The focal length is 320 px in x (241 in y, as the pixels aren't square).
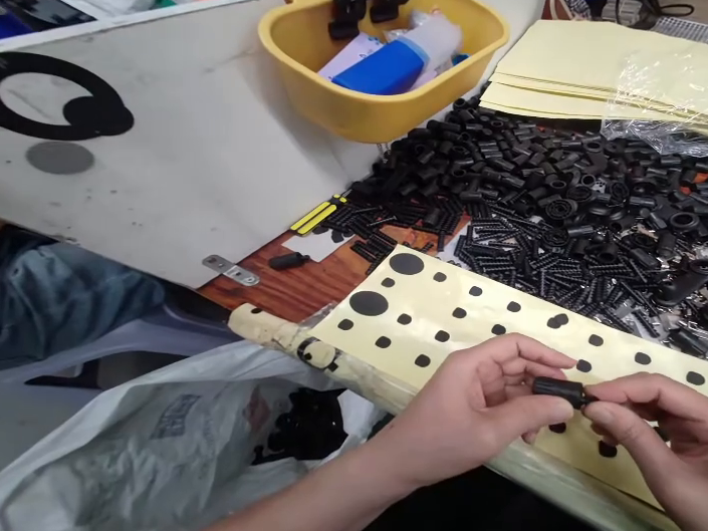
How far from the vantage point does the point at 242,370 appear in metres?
0.54

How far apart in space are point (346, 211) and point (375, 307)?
171 millimetres

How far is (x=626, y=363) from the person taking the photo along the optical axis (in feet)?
0.75

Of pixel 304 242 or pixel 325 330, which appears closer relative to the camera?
pixel 325 330

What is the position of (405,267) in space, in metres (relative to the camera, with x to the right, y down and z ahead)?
(0.053, 0.004, 0.345)

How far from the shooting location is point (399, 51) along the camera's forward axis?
22.2cm

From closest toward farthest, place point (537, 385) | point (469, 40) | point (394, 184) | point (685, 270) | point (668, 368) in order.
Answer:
point (537, 385) → point (668, 368) → point (685, 270) → point (469, 40) → point (394, 184)

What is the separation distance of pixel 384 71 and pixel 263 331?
31.1cm

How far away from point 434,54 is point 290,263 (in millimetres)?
308

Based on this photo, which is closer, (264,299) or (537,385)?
(537,385)

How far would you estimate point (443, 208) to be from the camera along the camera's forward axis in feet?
1.26

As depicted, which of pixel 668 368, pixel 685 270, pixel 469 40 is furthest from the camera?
pixel 469 40

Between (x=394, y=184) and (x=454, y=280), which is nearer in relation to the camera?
(x=454, y=280)

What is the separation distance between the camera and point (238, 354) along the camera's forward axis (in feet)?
1.74

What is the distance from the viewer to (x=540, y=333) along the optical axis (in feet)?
0.88

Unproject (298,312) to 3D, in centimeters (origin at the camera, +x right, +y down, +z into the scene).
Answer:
(-4.8, 6.0, 37.2)

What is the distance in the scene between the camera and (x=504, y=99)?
44.3cm

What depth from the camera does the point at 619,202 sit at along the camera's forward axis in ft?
0.98

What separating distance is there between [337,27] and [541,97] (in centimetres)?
33.3

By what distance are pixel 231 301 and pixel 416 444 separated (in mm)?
278

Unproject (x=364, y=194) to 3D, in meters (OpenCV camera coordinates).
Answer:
(0.013, -0.122, 0.424)

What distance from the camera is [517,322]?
27.9cm

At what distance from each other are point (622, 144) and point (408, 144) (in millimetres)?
327
